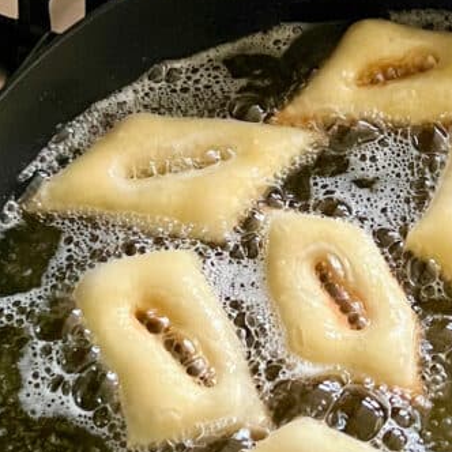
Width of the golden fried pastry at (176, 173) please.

Somewhere near 1.7 inches.

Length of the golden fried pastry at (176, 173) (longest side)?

I'd guess 4.3 inches.

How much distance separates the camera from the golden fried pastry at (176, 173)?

Roughly 29.3 inches from the viewpoint.

